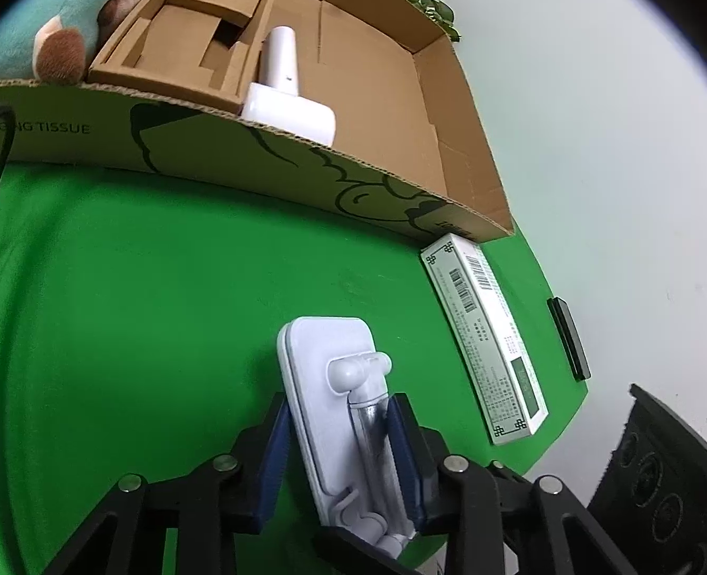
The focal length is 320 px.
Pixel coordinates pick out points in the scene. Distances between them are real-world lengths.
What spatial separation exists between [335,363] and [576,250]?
65.4 centimetres

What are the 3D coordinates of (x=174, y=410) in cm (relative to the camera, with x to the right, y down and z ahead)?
(-7.4, 5.0, 11.2)

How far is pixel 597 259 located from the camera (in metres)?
0.516

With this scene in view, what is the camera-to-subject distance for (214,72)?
0.148 metres

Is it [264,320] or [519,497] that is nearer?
[519,497]

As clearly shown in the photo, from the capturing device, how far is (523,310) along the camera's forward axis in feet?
1.343

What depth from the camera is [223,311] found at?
148 millimetres

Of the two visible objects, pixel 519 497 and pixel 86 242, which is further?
pixel 86 242

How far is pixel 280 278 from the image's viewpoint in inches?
7.05

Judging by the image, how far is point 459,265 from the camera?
257 mm

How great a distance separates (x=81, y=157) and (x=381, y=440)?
20.5 centimetres

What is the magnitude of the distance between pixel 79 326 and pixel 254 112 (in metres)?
0.135

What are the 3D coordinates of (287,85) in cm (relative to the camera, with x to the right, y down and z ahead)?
(-4.1, -13.5, 18.1)

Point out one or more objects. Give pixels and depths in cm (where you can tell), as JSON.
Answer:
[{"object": "green table", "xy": [127, 321], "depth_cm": 11.5}, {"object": "white folding phone stand", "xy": [322, 369], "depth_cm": 11.5}, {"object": "long white-and-green carton", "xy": [485, 342], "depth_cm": 23.6}, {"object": "shallow cardboard box", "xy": [233, 153], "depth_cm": 14.8}, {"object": "small black bar", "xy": [569, 337], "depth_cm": 47.9}, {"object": "plush toy", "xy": [59, 21]}]

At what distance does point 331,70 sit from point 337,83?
0.065ft

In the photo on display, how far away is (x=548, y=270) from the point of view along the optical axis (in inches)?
23.70

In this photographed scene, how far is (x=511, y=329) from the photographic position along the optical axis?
25.4 centimetres

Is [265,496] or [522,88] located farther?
[522,88]
